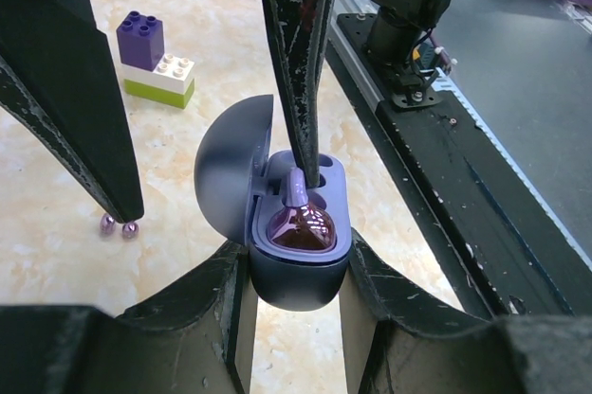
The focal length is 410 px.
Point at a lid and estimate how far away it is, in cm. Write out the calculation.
Location: (235, 142)
Edges: (197, 154), (263, 171)
Size in pixels = √((263 − 197)² + (171 − 154)²) = 68 px
Physical size ≈ 1.9 cm
Distance = focal length × physical size / size in pixels = 410 × 1.9 / 68 = 11.5 cm
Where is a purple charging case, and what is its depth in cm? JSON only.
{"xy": [297, 277], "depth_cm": 10.2}
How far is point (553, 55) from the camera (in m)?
0.66
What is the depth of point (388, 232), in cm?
39.0
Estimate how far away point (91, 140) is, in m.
0.11
